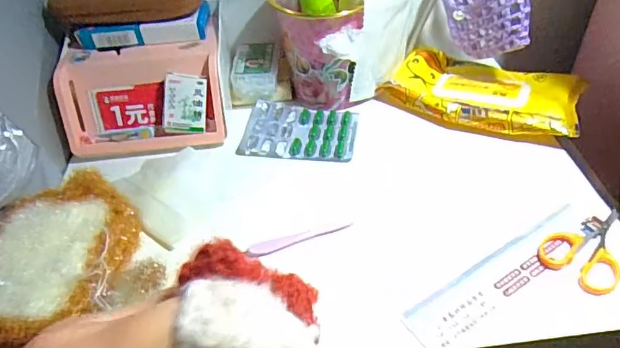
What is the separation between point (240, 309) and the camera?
0.123 m

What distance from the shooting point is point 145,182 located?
449mm

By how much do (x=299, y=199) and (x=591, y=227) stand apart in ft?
0.829

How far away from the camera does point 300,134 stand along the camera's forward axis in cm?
50.5

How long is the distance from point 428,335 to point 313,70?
0.293 meters

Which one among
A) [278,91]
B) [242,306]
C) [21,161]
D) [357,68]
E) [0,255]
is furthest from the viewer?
[278,91]

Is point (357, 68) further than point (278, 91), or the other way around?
point (278, 91)

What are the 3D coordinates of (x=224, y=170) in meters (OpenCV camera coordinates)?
(-0.085, -0.003, 0.468)

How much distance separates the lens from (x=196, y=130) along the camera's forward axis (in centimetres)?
49.6

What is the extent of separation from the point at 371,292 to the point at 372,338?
37 millimetres

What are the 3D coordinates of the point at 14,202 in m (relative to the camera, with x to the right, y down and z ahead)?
(-0.258, 0.025, 0.409)

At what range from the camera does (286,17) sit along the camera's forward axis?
1.531 feet

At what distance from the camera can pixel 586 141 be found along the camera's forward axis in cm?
56.7

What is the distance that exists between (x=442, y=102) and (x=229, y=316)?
415 mm

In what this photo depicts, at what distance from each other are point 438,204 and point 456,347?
139mm

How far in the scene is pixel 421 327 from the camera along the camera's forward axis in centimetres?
33.5

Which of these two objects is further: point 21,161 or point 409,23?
point 409,23

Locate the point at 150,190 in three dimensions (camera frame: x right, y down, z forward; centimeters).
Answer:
(-14.9, 1.5, 43.8)

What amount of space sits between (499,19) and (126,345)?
1.492 feet

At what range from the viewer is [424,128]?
0.503 m

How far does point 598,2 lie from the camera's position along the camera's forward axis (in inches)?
20.38

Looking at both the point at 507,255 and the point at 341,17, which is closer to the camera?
the point at 507,255

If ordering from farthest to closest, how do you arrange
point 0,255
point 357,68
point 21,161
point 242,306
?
point 357,68 > point 21,161 > point 0,255 > point 242,306
